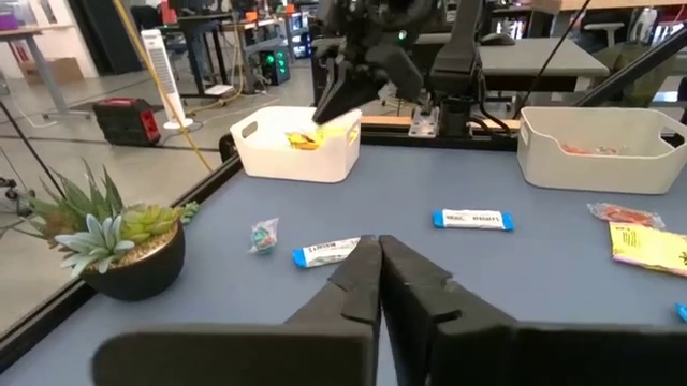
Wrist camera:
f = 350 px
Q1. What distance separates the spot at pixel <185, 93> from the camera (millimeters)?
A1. 4116 mm

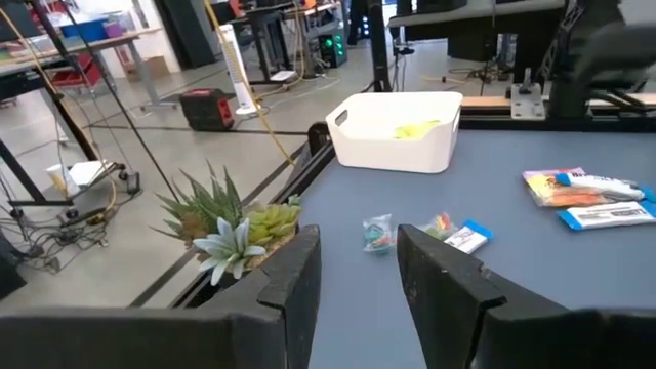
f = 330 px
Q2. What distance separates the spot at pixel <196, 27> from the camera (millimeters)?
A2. 5520 mm

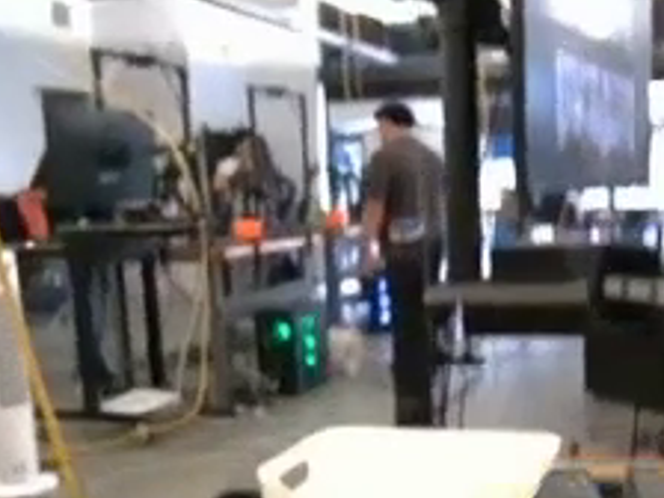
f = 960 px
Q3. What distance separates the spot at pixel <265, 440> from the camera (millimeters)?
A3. 4235 mm

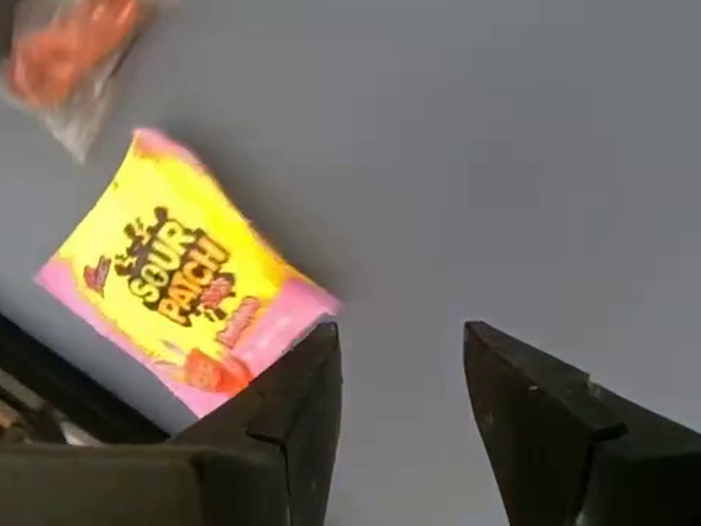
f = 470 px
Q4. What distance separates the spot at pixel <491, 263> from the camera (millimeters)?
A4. 139 mm

